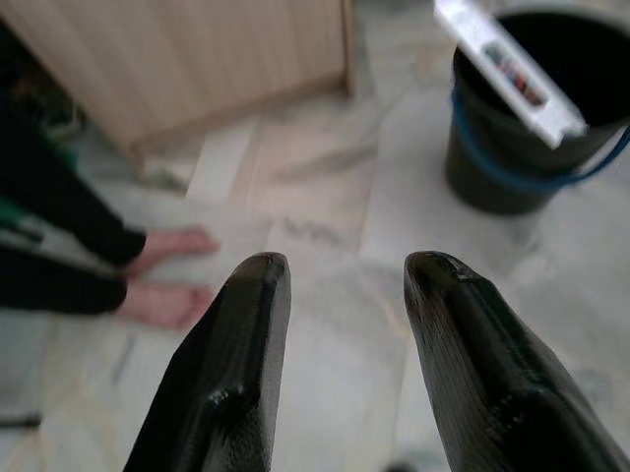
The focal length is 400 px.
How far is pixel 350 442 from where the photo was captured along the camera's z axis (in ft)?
2.099

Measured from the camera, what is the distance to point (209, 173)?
958 millimetres

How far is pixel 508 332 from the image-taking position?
0.205ft

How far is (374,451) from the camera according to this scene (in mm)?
629

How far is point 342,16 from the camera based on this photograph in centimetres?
82.0

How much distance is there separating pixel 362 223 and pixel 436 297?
773mm

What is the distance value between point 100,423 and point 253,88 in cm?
75.4

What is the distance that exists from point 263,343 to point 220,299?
0.014 meters

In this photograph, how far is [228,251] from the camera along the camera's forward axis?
2.799 feet

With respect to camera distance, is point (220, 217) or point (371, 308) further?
point (220, 217)

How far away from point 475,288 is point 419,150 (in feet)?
2.937

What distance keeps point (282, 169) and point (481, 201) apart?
444 millimetres

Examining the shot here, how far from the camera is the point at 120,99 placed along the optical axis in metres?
0.820

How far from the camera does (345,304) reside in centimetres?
76.4

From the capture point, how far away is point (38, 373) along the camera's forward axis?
0.820m

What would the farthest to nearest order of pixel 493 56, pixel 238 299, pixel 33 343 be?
pixel 33 343 → pixel 493 56 → pixel 238 299

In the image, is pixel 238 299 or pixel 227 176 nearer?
pixel 238 299

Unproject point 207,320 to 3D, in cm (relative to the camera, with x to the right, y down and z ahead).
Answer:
(-1.9, 1.4, 6.7)

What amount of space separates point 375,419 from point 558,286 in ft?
1.418

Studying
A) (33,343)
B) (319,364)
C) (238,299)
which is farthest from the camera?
(33,343)

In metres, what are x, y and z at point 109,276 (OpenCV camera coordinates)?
(-0.441, 0.089, 0.847)

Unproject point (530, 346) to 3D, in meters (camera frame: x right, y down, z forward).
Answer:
(0.032, 0.017, 0.060)
